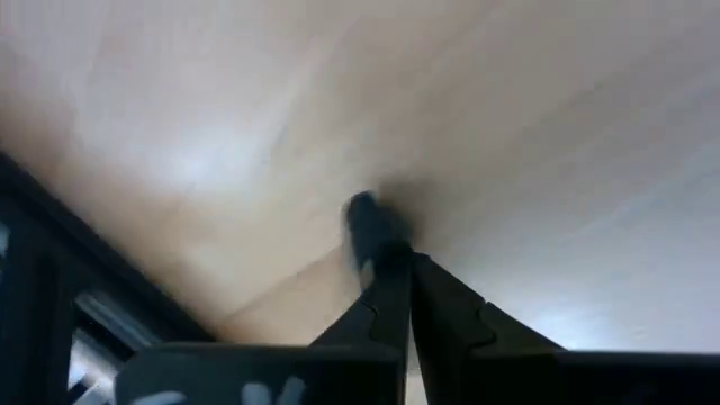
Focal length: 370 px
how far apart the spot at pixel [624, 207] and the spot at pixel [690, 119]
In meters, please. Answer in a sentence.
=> The distance separating the spot at pixel [624, 207] and the spot at pixel [690, 119] is roughly 0.022 meters.
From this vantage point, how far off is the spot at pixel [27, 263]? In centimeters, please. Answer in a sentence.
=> The spot at pixel [27, 263] appears at a camera distance of 14.0 centimeters.
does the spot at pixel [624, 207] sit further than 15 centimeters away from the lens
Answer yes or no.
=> No
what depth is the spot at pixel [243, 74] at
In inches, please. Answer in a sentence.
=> In camera coordinates, the spot at pixel [243, 74] has a depth of 3.8 inches.
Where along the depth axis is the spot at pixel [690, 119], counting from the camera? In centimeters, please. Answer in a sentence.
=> Measured from the camera, the spot at pixel [690, 119] is 7.0 centimeters away.
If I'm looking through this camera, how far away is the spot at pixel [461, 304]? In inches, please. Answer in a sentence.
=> Looking through the camera, the spot at pixel [461, 304] is about 2.8 inches away.
